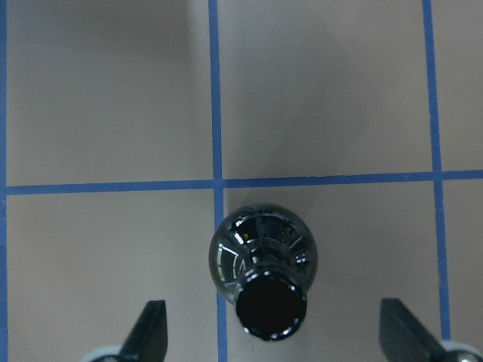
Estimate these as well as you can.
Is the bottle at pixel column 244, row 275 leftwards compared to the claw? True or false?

True.

